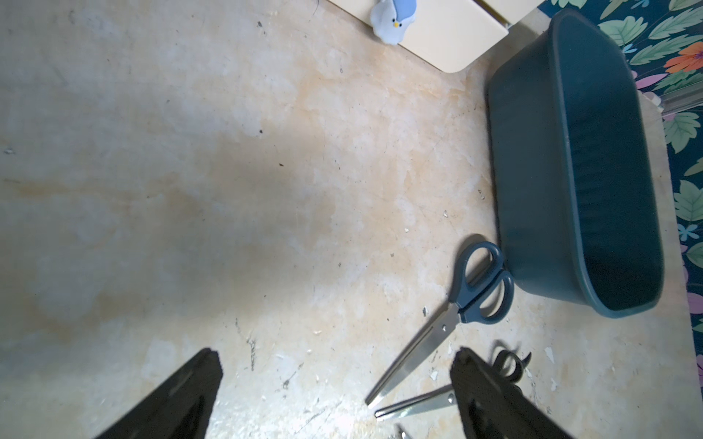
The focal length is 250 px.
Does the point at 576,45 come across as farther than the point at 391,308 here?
Yes

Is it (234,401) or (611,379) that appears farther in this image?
(611,379)

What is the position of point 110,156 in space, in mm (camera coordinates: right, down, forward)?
(-115, -30, 123)

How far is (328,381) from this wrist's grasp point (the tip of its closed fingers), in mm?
75

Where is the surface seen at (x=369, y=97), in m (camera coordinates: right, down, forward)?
(0.022, -0.091, 0.193)

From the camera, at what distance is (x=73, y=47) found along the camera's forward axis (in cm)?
12.1

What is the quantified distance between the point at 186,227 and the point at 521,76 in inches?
11.18

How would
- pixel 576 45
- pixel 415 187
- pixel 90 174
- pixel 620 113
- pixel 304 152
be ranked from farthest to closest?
pixel 620 113 > pixel 576 45 > pixel 415 187 > pixel 304 152 > pixel 90 174

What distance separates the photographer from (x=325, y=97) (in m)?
0.18

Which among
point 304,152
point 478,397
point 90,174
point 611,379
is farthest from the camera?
point 611,379

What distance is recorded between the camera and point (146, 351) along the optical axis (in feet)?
0.39

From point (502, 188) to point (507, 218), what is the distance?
0.03m

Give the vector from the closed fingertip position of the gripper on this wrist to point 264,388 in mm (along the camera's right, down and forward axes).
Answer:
(-43, 39, 45)

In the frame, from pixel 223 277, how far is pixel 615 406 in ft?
1.52

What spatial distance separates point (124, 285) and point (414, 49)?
0.826 ft

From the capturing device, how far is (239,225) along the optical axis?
0.14m

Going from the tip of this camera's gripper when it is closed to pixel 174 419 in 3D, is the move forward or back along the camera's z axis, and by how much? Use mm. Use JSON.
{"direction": "back", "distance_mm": 27}

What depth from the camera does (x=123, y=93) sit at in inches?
5.03

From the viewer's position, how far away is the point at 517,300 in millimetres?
242

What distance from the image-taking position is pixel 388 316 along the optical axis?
7.05 inches

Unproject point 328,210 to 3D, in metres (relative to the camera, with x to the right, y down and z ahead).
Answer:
(-0.009, -0.007, 0.169)

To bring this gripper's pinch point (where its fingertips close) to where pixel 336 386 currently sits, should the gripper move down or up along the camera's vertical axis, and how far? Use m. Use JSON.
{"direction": "down", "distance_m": 0.049}

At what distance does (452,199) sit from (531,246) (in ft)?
0.24

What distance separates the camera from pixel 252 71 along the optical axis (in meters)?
0.16

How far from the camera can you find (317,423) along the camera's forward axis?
150 mm

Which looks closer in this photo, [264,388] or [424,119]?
[264,388]

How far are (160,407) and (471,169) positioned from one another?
0.26 metres
